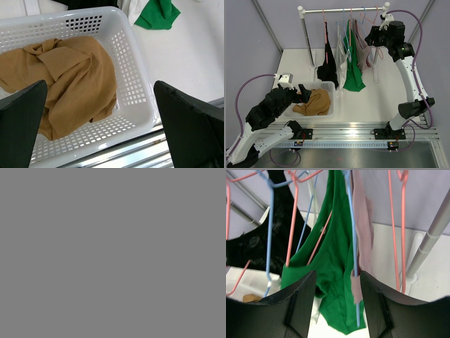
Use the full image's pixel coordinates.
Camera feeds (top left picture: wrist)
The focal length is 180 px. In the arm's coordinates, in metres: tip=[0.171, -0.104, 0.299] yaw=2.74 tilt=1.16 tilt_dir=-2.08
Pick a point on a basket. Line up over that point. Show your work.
Basket: pixel (47, 17)
Spot straight below the gripper: (73, 101)
Gap right in the image ≈ -0.062 m
Gap up in the image ≈ 0.151 m
Image right, in the arm's axes = (cos(yaw), sin(yaw)) = (cos(2.74), sin(2.74)) = (-0.920, 0.391)
Image up, in the arm's axes = (-sin(yaw), cos(yaw)) = (-0.391, -0.920)
Move = gap right × image right + gap up × image up = -0.062 × (-0.920, 0.391) + 0.151 × (-0.391, -0.920) = (-0.002, -0.163) m
Target = tip + move = (0.171, -0.104) + (-0.002, -0.163) = (0.169, -0.267) m
Length of the move = √((-0.002)² + (-0.163)²) = 0.163 m
Already lined up (within 0.02 m)? 0.163 ≥ 0.02, so no
